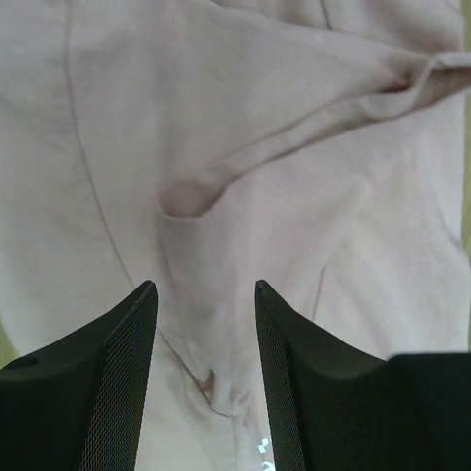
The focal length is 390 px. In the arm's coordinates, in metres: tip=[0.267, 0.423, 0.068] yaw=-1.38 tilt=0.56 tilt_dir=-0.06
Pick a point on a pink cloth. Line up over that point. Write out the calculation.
Pink cloth: at (202, 147)
Going straight down, the gripper lands at: (196, 262)
Offset right in the image ≈ 0.006 m
Offset up in the image ≈ 0.050 m
Image right, in the arm's axes = (cos(yaw), sin(yaw)) = (cos(-1.38), sin(-1.38)) = (0.190, -0.982)
Image up, in the arm's axes = (-sin(yaw), cos(yaw)) = (0.982, 0.190)
Move = offset right · image right + offset up · image up = 0.006 · (0.190, -0.982) + 0.050 · (0.982, 0.190) = (0.050, 0.004) m
Target = tip + move = (0.267, 0.423) + (0.050, 0.004) = (0.317, 0.427) m
Length of the move = √(0.050² + 0.004²) = 0.050 m
Lined up before moving (within 0.02 m)? 0.050 ≥ 0.02, so no
